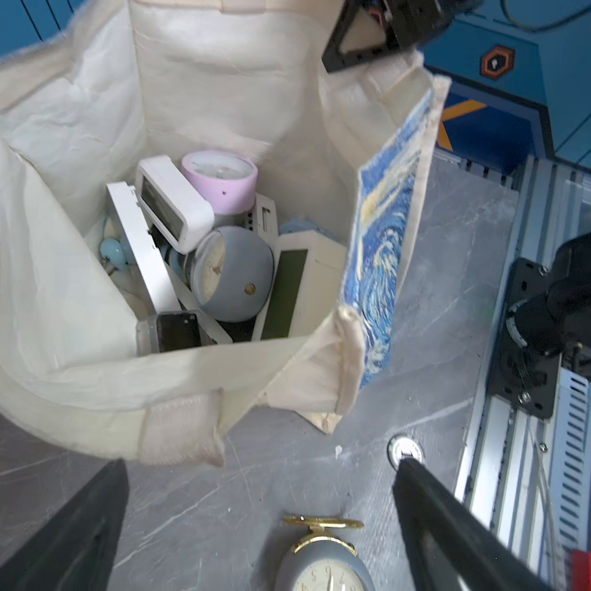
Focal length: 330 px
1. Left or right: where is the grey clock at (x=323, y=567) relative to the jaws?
Right for the grey clock at (x=323, y=567).
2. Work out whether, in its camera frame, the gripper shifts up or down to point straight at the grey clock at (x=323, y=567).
Direction: down.
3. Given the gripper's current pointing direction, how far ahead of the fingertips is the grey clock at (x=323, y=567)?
Approximately 0.089m.
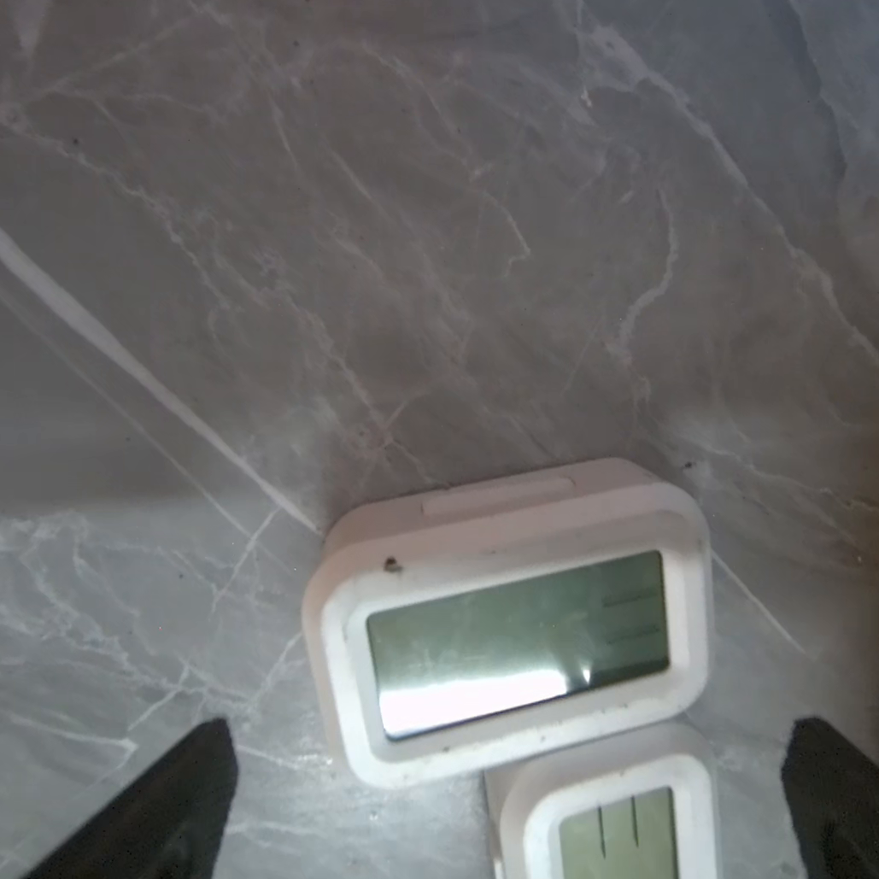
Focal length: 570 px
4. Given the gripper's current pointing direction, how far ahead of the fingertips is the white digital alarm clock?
Approximately 0.029m.
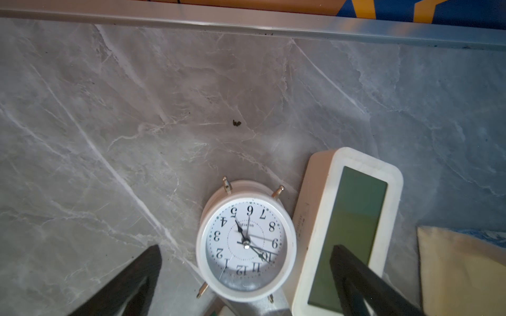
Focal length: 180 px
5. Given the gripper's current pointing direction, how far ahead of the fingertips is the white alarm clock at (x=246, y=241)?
Approximately 0.040m.
